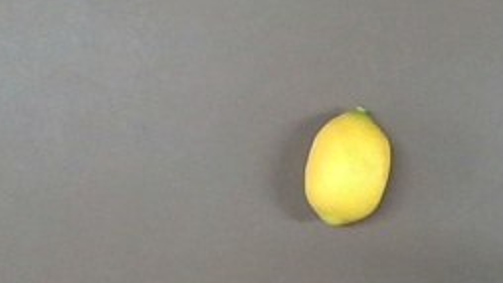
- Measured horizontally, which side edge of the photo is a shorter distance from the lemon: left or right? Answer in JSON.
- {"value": "right"}
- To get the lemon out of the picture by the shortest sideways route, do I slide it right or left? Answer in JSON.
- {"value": "right"}
